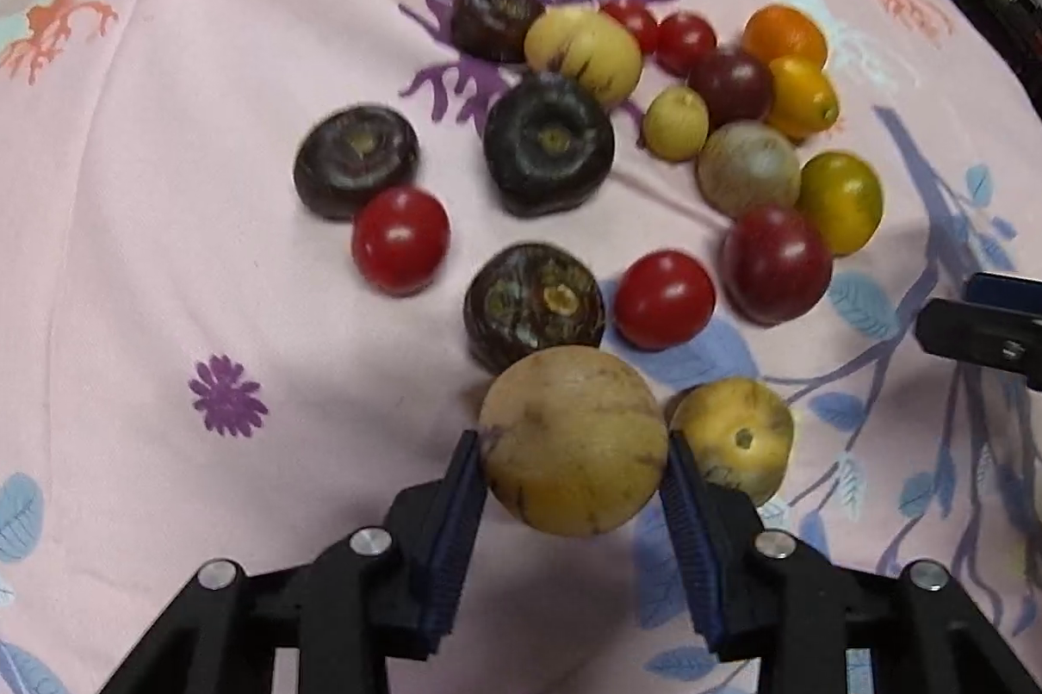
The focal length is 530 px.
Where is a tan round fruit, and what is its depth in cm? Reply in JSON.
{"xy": [573, 440], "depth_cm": 10.0}
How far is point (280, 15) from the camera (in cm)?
19.0
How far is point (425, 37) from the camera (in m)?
0.19
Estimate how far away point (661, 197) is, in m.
0.19
